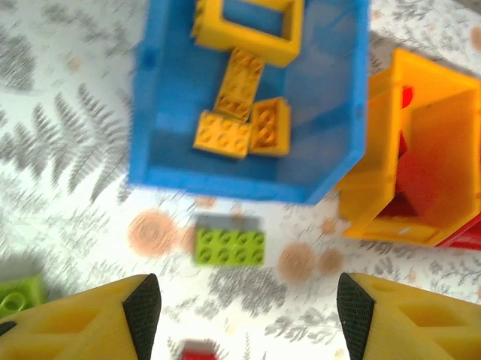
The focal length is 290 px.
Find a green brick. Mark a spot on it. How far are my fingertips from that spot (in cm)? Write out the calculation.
Where the fingertips would meet: at (248, 287), depth ≈ 9.4 cm
Green brick: at (229, 246), depth ≈ 26.0 cm
Ahead = object depth - fingertip depth = 26.0 - 9.4 = 16.6 cm
Right of the fingertips ≈ -1.4 cm
Down from the fingertips ≈ 2.4 cm
Total distance = √(ahead² + right² + down²) = √(16.6² + (-1.4)² + 2.4²) = 16.8 cm
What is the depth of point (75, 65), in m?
0.25
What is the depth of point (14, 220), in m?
0.23
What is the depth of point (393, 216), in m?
0.30
